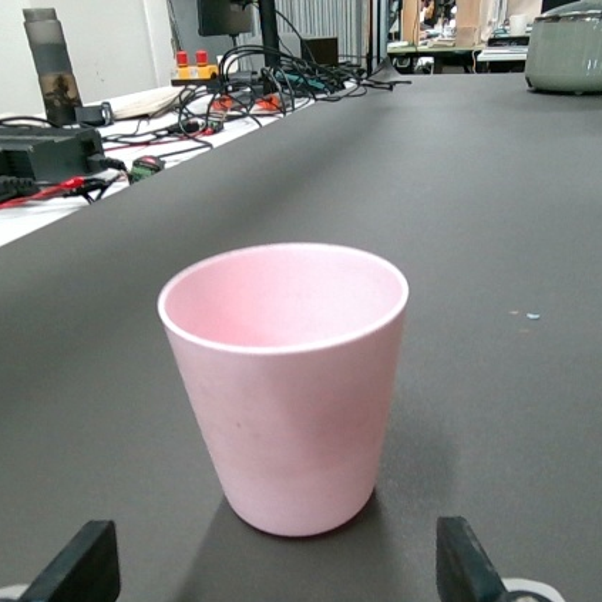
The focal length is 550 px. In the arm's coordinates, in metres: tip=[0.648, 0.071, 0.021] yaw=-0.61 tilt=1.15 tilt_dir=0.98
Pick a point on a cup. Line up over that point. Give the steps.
Cup: at (283, 330)
Spot straight below the gripper: (284, 586)
Gap right in the image ≈ 0.002 m
Gap up in the image ≈ 0.074 m
Image right, in the arm's axes = (cos(yaw), sin(yaw)) = (cos(-0.61), sin(-0.61)) = (0.820, -0.573)
Image up, in the arm's axes = (-sin(yaw), cos(yaw)) = (0.573, 0.820)
Move = gap right × image right + gap up × image up = 0.002 × (0.820, -0.573) + 0.074 × (0.573, 0.820) = (0.044, 0.060) m
New position = tip + move = (0.648, 0.071) + (0.044, 0.060) = (0.692, 0.131) m
Distance to move = √(0.044² + 0.060²) = 0.074 m
Lined up before moving (within 0.02 m)? 0.074 ≥ 0.02, so no
